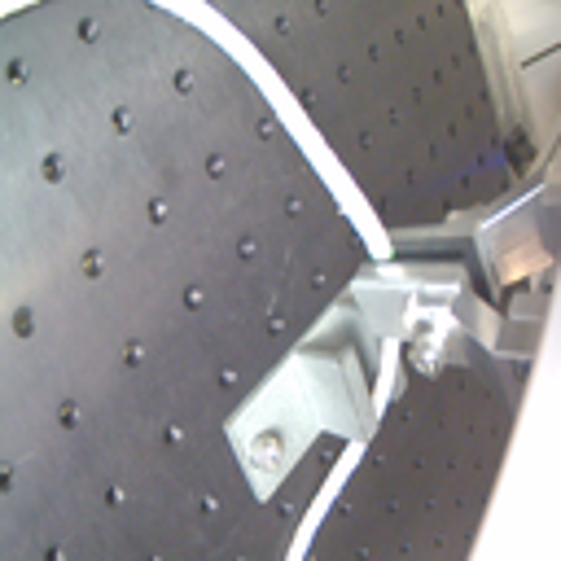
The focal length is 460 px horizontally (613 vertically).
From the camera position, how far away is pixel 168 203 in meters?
0.14

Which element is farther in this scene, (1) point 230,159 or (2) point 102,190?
(1) point 230,159

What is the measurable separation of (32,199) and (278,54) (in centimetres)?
10.0

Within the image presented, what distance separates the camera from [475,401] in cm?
26.1

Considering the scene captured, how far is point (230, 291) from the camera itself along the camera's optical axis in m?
0.16

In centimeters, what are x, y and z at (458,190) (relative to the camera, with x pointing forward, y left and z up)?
(24.8, -10.4, 3.8)

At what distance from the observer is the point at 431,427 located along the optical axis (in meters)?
0.23

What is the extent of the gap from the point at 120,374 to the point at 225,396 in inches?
1.52

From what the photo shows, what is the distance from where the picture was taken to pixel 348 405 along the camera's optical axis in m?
0.16

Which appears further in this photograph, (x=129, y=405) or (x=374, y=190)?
(x=374, y=190)

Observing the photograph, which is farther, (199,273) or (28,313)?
(199,273)

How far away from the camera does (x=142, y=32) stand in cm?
13.8

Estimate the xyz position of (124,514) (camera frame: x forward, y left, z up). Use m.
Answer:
(0.135, 0.048, -0.056)

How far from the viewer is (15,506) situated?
0.375 ft

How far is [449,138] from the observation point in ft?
0.80

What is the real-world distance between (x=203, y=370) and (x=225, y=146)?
5.8 cm

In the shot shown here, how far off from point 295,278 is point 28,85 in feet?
0.35

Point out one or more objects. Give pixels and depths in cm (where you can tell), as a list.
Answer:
- fixture (330, 392): 16.7 cm
- cord (287, 120)
